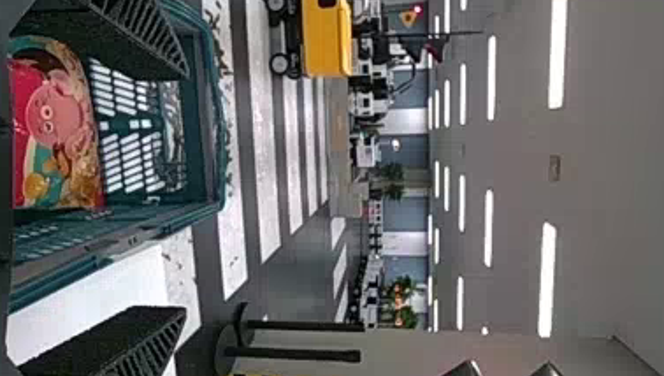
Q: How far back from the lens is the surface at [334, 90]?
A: It's roughly 22.7 ft from the lens.
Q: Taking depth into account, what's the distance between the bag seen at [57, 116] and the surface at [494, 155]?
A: Roughly 20.5 ft in a straight line.
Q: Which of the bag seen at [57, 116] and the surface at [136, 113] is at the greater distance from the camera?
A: That would be the surface at [136, 113].
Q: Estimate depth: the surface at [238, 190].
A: 8.9 ft or so.
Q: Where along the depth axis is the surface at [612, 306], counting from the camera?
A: I'd estimate 9.1 ft.
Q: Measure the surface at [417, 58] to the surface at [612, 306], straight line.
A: Somewhere around 14.8 ft.
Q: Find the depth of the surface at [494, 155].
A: It's about 19.4 ft away.
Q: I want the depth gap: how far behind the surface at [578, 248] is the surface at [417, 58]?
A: Something like 9.4 ft.
